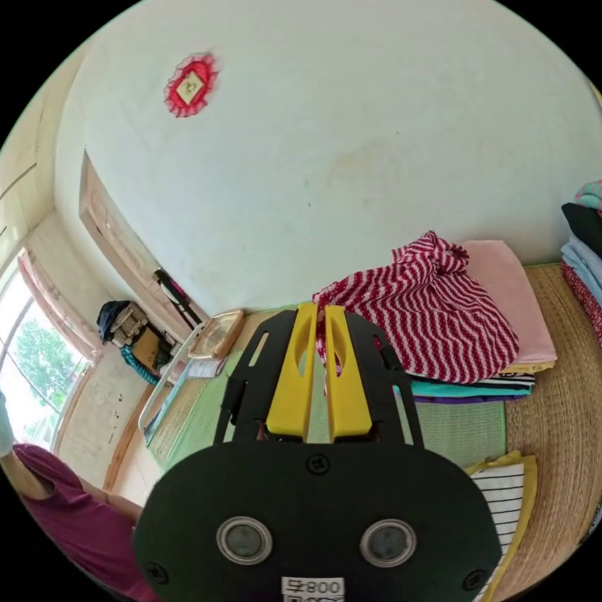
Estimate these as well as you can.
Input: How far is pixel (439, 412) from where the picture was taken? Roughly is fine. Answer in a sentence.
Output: From the viewpoint of this photo, pixel (439, 412) is 0.29 m away.
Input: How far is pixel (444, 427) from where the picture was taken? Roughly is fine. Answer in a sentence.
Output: From the viewpoint of this photo, pixel (444, 427) is 0.26 m away.
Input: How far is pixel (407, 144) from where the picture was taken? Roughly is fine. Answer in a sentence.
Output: From the viewpoint of this photo, pixel (407, 144) is 0.37 m away.
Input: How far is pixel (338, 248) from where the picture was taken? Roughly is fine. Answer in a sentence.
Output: From the viewpoint of this photo, pixel (338, 248) is 0.65 m away.
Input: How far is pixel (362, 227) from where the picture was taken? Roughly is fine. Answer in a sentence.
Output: From the viewpoint of this photo, pixel (362, 227) is 0.57 m away.
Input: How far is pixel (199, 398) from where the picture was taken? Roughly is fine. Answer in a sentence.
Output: From the viewpoint of this photo, pixel (199, 398) is 0.72 m away.
